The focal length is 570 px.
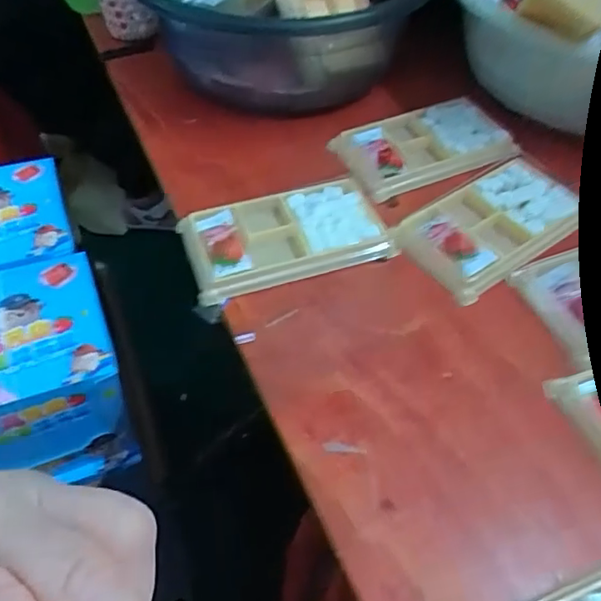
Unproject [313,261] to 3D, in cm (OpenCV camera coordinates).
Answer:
(0.9, -2.6, 38.5)

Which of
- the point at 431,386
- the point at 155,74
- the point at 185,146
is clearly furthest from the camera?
the point at 155,74

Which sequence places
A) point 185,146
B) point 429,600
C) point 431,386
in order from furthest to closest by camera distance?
point 185,146 > point 431,386 > point 429,600

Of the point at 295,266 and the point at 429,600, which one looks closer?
the point at 429,600

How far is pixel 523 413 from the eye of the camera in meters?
0.336

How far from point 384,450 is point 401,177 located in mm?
224

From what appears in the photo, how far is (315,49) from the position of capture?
44.0cm

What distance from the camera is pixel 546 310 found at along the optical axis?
37.5 centimetres

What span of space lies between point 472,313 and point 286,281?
0.406 ft

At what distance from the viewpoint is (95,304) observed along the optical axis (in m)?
0.539

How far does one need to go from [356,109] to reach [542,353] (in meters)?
0.268

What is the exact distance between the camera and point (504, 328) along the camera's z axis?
374mm

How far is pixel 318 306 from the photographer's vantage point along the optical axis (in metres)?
0.374

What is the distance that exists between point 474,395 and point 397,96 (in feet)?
0.969

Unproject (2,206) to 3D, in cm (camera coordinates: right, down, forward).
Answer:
(-32.1, -10.1, 61.7)

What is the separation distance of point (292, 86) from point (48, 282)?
0.303m

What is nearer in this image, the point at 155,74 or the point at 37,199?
the point at 155,74

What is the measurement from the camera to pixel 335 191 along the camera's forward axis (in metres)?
0.425

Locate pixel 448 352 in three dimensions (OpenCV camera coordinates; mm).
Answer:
(91, 32, 353)

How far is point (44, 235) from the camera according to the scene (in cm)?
59.5

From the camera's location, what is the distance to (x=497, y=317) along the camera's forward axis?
1.238ft

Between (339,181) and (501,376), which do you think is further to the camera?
(339,181)

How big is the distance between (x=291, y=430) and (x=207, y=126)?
27.5cm
